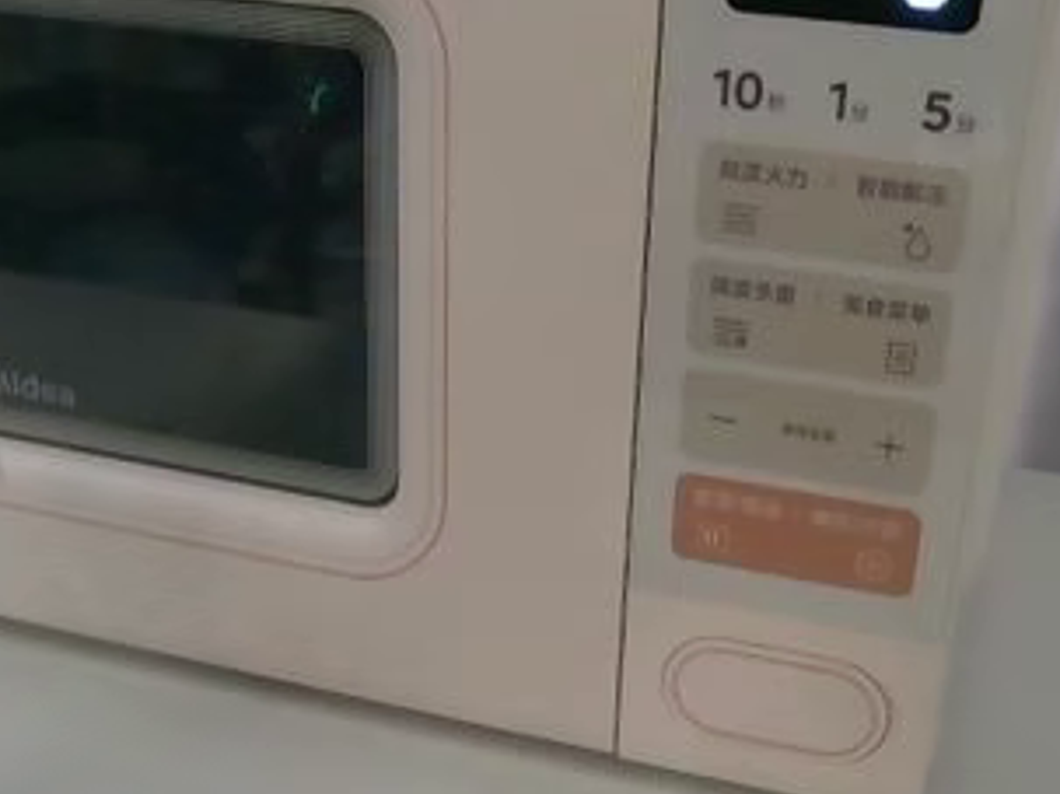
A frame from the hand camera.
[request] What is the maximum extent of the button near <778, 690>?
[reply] About 5.7 centimeters, I think.
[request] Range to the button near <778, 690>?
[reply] 34.4 centimeters from the camera.
